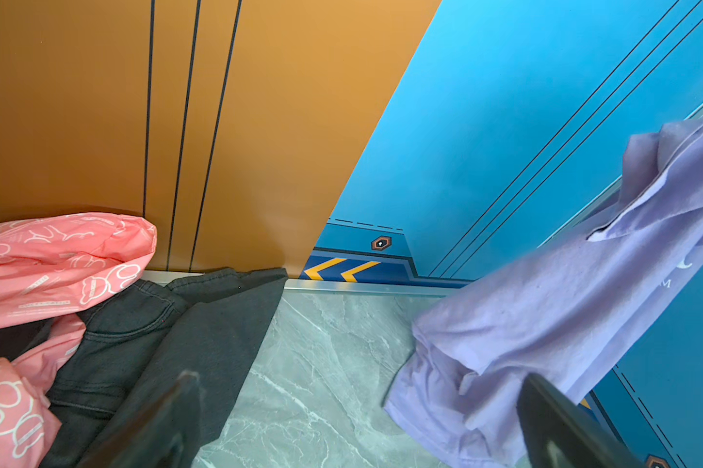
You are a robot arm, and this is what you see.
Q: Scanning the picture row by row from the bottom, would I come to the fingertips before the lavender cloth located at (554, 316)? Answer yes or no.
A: Yes
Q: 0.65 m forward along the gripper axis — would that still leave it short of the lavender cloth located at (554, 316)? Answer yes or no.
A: No
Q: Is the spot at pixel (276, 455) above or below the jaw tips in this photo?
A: Below
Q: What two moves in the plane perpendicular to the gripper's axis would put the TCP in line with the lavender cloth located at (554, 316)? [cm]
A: 25.9 cm right; 23.3 cm down
